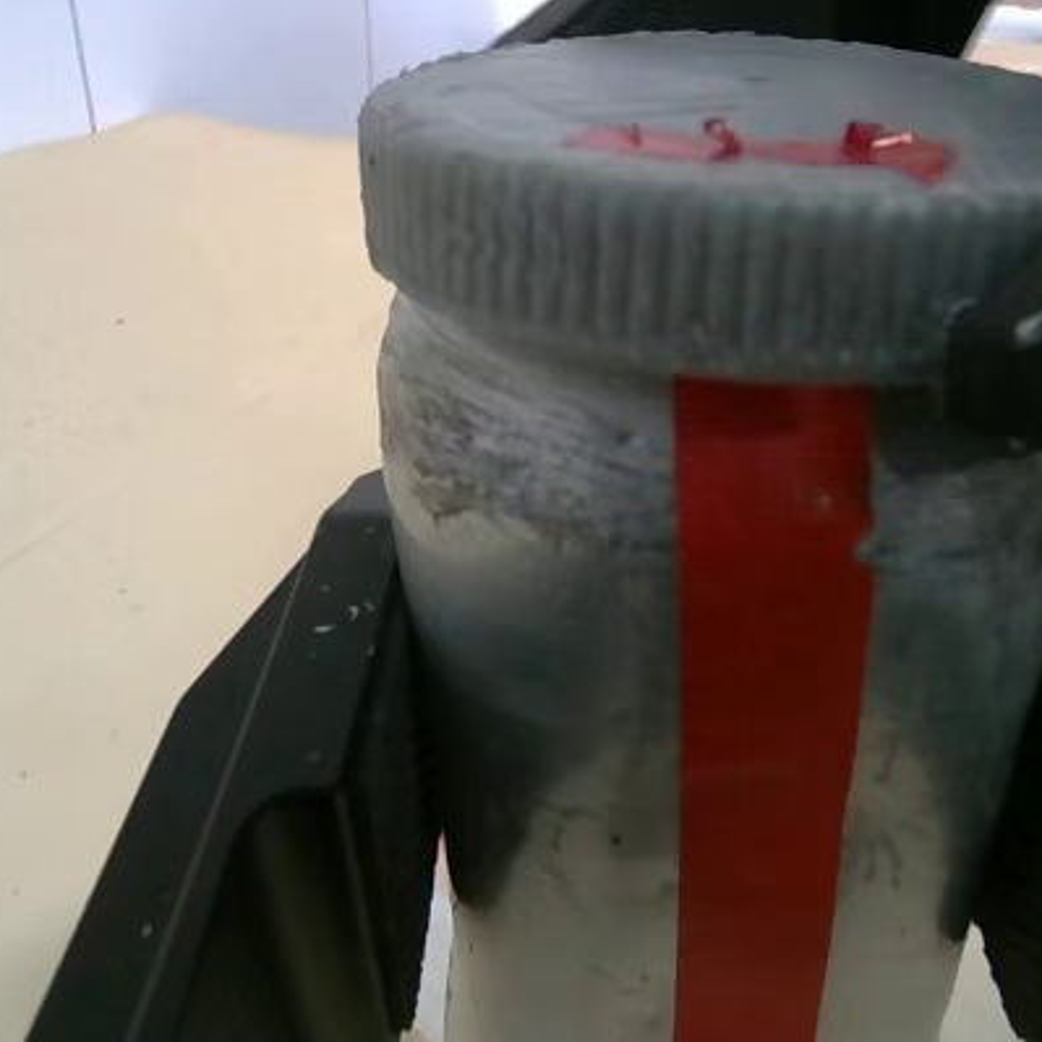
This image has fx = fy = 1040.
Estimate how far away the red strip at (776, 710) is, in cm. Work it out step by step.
Actual span ≈ 1.0 cm
Endpoints: (682, 710), (860, 710)
Span in pixels = 860 - 682 = 178 px
Distance from the camera = focal length · actual span / span in pixels = 1040 · 1.0 / 178 = 5.8 cm
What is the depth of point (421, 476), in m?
0.062
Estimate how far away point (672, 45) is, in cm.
8.1
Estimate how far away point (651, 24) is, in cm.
9.7
